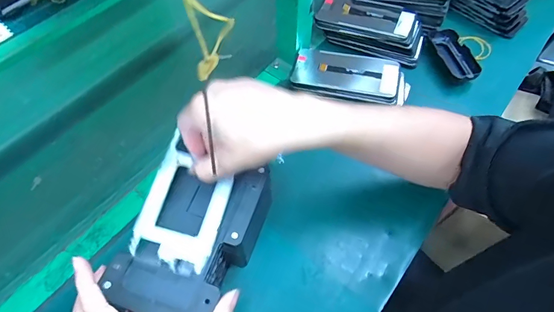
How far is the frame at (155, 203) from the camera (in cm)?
35.3
